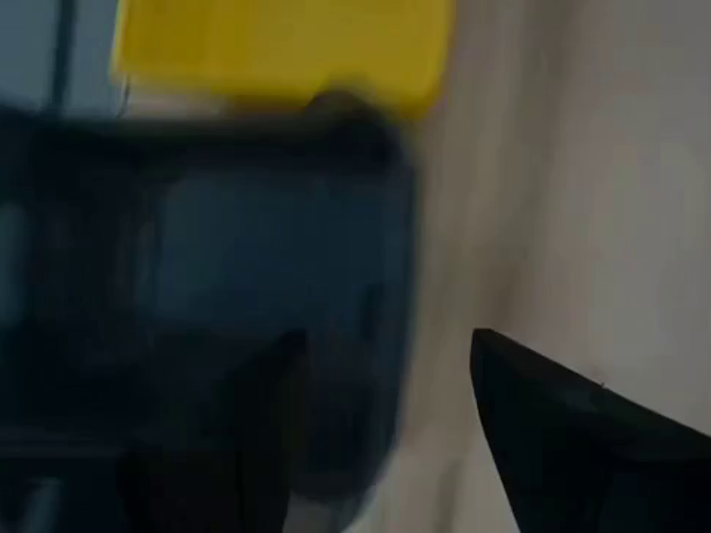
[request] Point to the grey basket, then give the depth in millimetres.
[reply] column 159, row 296, 303 millimeters
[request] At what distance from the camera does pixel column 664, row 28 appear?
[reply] ~253 millimeters.
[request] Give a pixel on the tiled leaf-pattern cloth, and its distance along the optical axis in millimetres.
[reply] This image doesn't seem to have a tiled leaf-pattern cloth in it.
